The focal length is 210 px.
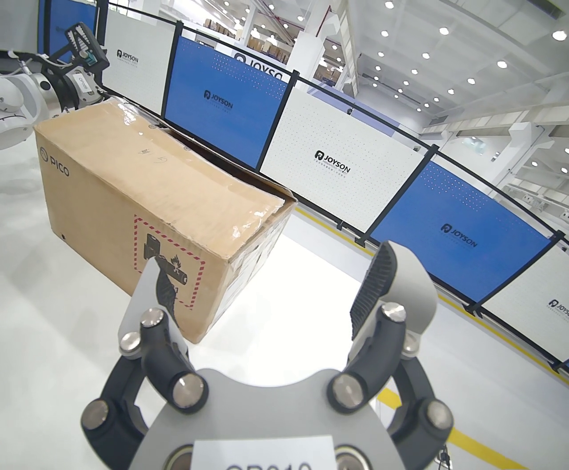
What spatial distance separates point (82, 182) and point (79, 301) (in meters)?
0.150

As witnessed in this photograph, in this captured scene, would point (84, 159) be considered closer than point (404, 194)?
Yes

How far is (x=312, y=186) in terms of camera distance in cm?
248.8

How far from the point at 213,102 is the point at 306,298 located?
2.732m

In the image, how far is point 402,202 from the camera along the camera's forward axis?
7.150 feet

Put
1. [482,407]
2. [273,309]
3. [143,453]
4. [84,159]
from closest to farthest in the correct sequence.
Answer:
[143,453] → [84,159] → [273,309] → [482,407]

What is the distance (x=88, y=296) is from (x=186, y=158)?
0.724 ft

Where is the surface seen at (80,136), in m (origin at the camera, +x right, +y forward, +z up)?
(-0.237, 0.239, 0.115)

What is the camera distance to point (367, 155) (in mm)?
2145

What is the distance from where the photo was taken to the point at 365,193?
90.67 inches

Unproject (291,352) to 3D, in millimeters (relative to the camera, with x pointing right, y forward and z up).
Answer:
(16, 329, -182)

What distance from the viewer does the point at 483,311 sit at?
2229mm

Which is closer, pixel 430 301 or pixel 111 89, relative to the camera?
pixel 430 301

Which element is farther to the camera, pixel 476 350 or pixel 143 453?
pixel 476 350

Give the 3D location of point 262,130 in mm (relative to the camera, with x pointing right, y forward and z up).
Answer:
(-207, 2412, 1159)

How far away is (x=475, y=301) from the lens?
2.266 meters

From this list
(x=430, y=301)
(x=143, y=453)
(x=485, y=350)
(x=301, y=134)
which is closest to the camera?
(x=143, y=453)

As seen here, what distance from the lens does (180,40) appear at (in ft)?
7.384

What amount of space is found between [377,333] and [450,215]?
8.486 feet

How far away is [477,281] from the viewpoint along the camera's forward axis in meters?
2.193

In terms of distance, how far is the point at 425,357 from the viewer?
1343 millimetres

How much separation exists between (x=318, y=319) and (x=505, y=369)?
2244mm

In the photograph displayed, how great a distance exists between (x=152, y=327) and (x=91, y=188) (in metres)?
0.238
